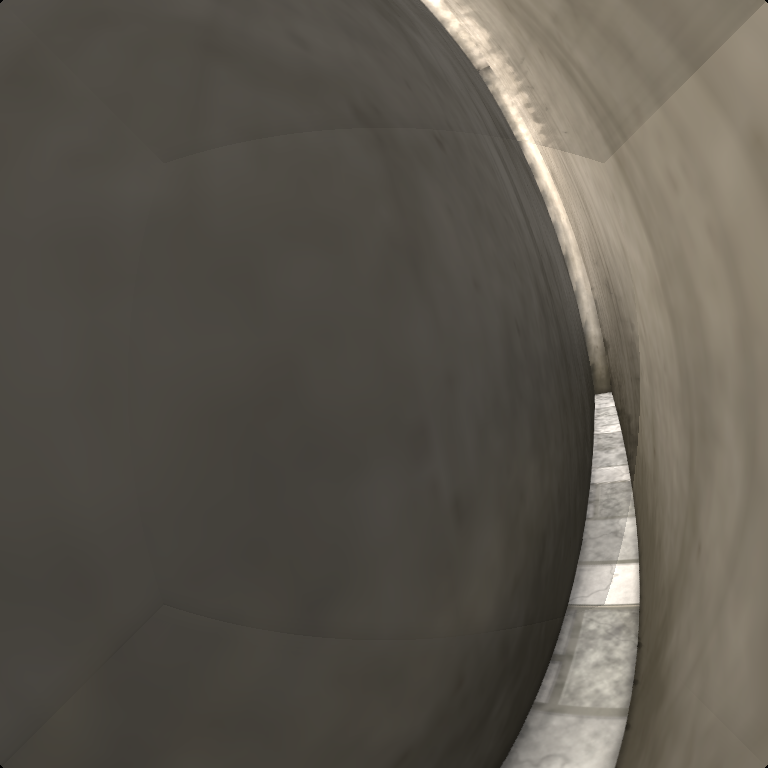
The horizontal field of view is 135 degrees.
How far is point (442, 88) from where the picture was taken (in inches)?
8.88

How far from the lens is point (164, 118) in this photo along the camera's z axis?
3.7 centimetres

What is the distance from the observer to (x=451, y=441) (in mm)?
101

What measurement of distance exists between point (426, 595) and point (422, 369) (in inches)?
2.58

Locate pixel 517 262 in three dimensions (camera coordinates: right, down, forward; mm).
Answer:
(113, -103, 248)

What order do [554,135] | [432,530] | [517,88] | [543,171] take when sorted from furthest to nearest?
1. [543,171]
2. [517,88]
3. [554,135]
4. [432,530]

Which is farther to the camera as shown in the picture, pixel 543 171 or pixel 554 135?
pixel 543 171

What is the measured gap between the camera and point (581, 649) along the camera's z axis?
23.1cm

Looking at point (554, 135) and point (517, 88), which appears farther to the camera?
point (517, 88)

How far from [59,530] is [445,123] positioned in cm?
27.9

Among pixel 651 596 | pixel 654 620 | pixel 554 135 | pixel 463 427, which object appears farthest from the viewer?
pixel 554 135

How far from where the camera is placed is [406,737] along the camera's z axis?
0.193 feet

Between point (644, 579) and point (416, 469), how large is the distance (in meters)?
0.405

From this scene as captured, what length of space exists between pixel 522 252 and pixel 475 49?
2357 mm

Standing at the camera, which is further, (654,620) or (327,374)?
(654,620)

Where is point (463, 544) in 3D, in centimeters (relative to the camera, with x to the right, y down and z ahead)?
(2.7, 5.4, 9.8)

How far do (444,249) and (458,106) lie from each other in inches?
11.18

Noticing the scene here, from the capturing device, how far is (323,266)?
0.068 metres

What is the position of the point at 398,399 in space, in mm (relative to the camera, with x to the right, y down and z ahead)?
(4, 4, 82)

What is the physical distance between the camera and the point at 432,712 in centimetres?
7.1

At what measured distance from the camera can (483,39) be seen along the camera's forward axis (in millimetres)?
512

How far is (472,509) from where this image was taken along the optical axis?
10.7cm

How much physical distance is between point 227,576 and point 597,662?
40.2 centimetres
